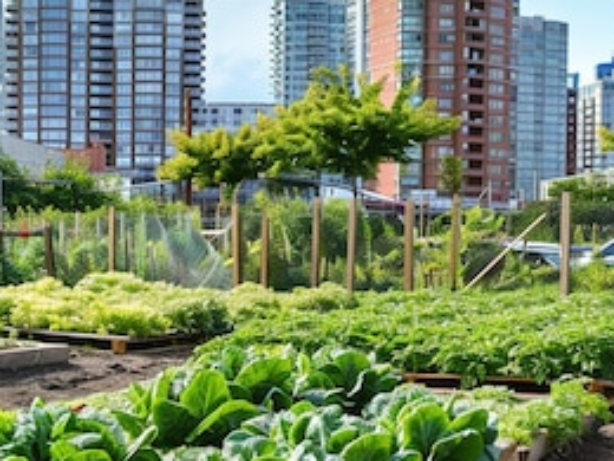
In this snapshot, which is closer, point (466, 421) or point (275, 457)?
point (275, 457)

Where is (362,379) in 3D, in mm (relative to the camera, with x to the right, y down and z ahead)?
(285, 768, 6013)

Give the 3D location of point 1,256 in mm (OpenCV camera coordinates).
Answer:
(-4418, 370, 16669)

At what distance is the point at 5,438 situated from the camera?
166 inches

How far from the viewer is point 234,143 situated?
105 feet

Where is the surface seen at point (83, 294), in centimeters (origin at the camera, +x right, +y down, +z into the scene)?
(-283, 81, 1466)

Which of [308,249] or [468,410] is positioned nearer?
[468,410]

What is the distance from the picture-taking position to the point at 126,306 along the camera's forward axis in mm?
13610

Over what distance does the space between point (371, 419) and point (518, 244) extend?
15547mm

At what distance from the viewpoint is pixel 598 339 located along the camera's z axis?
903 centimetres

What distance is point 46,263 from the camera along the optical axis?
58.4ft

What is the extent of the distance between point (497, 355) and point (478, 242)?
1180 centimetres

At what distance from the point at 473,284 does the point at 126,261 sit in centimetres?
551

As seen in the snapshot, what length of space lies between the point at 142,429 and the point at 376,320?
6.59 m

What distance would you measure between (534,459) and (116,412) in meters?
2.50

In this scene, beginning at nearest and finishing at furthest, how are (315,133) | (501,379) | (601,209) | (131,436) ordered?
(131,436)
(501,379)
(315,133)
(601,209)

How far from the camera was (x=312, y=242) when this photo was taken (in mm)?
19326

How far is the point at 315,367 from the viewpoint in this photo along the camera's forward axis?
238 inches

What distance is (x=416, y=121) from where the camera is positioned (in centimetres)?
2661

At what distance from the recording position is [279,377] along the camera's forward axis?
561cm

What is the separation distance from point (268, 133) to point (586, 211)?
27.5 ft

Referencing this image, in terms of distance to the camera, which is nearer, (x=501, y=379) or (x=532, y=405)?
(x=532, y=405)

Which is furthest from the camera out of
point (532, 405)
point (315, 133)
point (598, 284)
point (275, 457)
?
point (315, 133)
